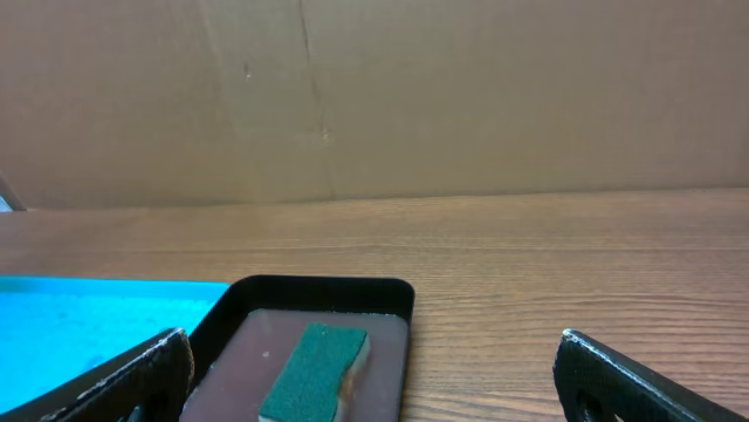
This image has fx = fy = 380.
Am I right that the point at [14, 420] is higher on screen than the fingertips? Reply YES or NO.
NO
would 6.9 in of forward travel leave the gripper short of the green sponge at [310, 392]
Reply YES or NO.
NO
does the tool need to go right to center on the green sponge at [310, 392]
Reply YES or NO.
NO
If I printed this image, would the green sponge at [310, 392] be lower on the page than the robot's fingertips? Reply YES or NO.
YES
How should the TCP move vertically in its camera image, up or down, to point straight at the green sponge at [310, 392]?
down
